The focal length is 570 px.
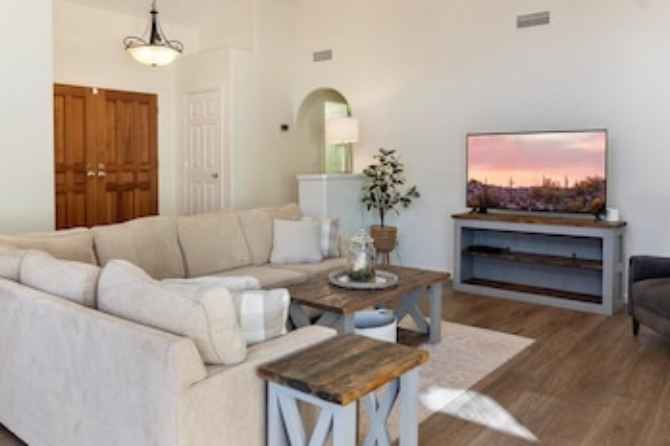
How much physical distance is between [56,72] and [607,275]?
5.88 m

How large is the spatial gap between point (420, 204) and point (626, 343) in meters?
2.70

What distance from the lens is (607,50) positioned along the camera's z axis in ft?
17.1

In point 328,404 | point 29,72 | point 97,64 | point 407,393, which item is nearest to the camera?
point 328,404

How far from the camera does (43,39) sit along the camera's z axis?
15.8 feet

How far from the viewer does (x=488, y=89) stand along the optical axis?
5.85m

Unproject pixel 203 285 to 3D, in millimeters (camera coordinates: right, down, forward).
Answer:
(-505, 232, 2183)

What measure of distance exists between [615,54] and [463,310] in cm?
270

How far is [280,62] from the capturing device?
280 inches

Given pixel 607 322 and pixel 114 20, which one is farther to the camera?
pixel 114 20

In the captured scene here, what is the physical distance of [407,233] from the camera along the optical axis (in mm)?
6632

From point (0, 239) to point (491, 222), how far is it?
406cm

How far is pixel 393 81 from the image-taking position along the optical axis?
650 cm

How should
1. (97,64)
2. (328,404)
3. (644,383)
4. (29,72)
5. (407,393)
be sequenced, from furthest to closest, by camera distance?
(97,64) → (29,72) → (644,383) → (407,393) → (328,404)

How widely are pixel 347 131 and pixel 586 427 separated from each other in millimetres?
4374

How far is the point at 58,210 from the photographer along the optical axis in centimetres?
625

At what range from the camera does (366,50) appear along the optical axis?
665cm

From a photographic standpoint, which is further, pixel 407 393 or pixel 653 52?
pixel 653 52

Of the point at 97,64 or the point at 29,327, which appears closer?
the point at 29,327

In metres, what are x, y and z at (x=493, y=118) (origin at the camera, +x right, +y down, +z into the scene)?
(1.62, -1.09, 5.84)

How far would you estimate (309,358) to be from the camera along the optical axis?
2.08 meters

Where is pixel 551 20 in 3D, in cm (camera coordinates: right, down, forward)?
(208, -197, 543)

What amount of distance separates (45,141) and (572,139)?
473 centimetres
